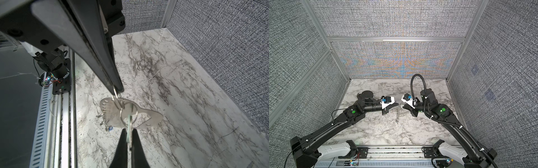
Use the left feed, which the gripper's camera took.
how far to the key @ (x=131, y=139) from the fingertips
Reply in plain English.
Distance from the claw tips to the key @ (x=131, y=139) is estimated at 1.7 cm.
